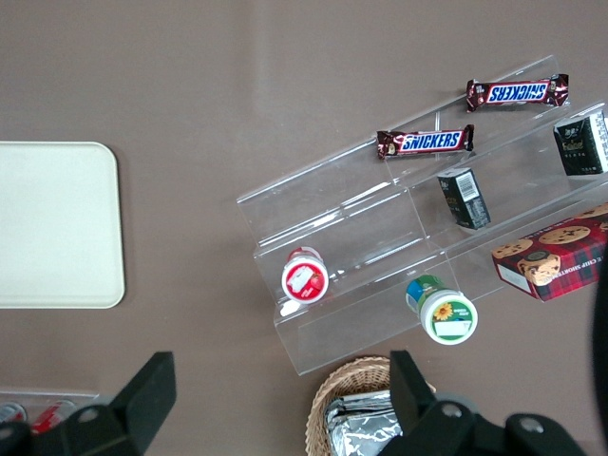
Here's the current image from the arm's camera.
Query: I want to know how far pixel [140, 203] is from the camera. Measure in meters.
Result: The z-distance from the camera to pixel [140, 203] is 0.571 m.
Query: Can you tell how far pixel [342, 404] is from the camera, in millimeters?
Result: From where the picture was taken, pixel [342, 404] is about 551 mm away.
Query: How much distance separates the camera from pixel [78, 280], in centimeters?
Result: The estimated depth of pixel [78, 280] from the camera is 58.6 cm.
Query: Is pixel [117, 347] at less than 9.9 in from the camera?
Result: No
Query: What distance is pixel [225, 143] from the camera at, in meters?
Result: Relative to the camera, pixel [225, 143] sits at a depth of 0.557 m.
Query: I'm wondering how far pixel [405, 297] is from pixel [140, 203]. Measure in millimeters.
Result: The estimated distance from pixel [405, 297] to pixel [140, 203] is 407 mm.
